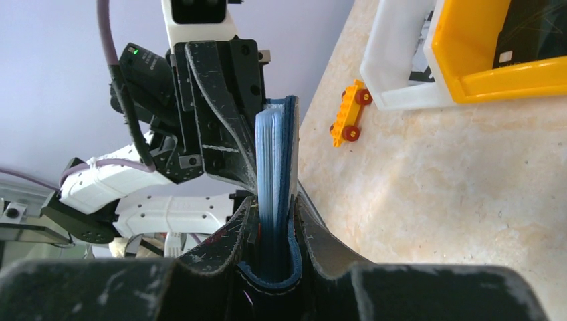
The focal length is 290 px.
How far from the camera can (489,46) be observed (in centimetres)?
28.5

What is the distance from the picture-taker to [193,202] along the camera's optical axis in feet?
1.621

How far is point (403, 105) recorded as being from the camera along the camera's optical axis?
35.9 centimetres

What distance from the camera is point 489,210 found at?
0.262m

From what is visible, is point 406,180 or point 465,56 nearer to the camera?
point 465,56

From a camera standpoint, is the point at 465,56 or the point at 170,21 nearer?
the point at 170,21

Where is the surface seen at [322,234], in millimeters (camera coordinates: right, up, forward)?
(13, -23, 94)

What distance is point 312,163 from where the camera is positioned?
61.8 cm

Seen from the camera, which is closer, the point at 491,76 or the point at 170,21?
the point at 170,21

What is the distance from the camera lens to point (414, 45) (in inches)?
15.59

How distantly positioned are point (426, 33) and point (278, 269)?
0.403 meters

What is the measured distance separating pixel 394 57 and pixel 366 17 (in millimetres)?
238

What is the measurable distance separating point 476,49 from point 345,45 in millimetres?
379

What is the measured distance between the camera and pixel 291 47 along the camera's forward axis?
0.706 metres

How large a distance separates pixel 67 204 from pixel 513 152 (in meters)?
0.551

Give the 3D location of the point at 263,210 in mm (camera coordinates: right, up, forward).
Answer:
(-8, -18, 109)

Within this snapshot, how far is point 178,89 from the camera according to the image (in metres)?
0.223

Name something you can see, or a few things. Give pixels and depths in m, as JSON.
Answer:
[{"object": "toy car", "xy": [349, 114], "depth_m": 0.485}]
